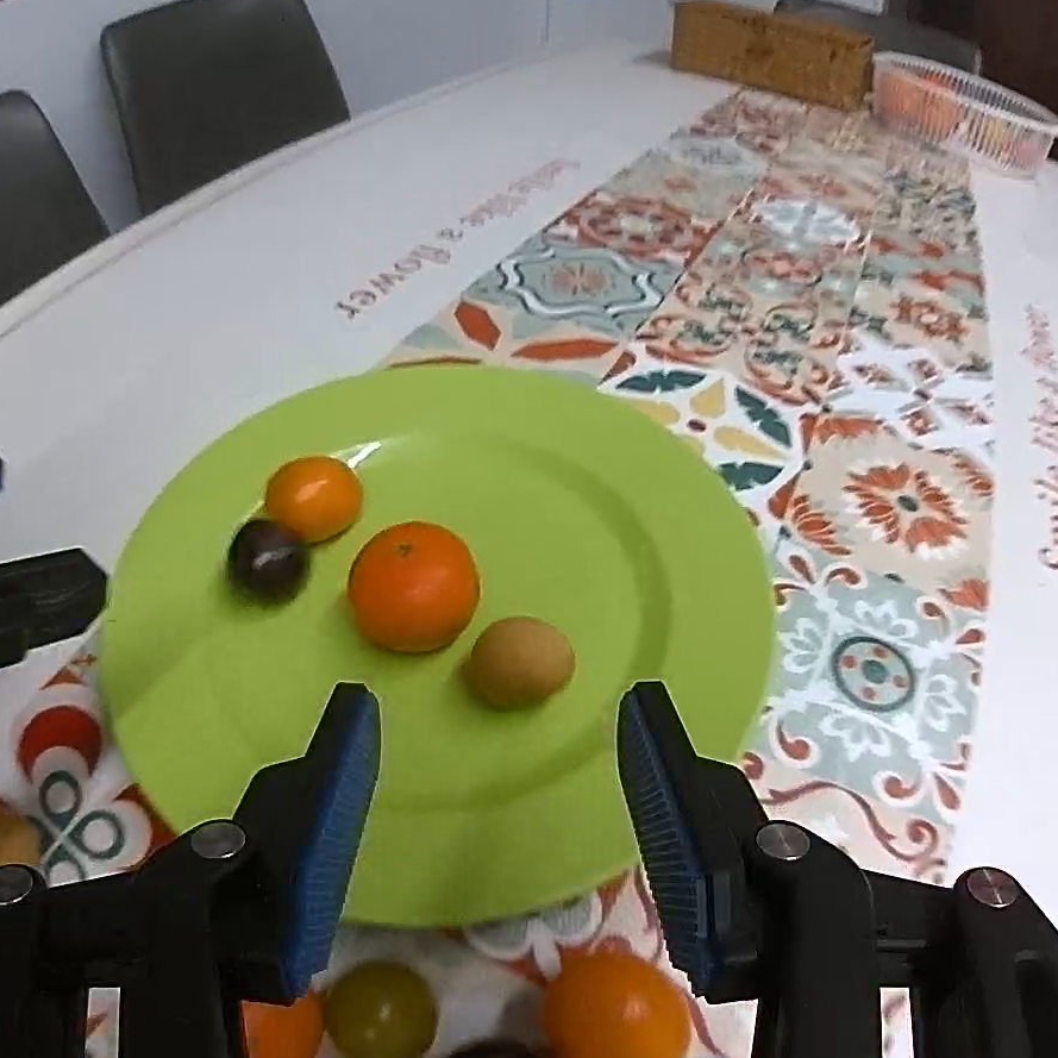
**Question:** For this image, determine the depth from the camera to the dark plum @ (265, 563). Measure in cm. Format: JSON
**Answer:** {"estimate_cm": 22.8}

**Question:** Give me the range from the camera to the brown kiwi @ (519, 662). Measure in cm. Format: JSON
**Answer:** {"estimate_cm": 20.0}

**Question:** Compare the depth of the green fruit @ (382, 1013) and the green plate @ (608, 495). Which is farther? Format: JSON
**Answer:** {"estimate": "green plate"}

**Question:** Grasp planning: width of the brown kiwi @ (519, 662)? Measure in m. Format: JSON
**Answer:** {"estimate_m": 0.030}

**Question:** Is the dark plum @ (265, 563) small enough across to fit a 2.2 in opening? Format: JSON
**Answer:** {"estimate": true}

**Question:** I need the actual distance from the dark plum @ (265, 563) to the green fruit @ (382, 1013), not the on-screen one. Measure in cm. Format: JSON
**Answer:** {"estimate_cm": 14.2}

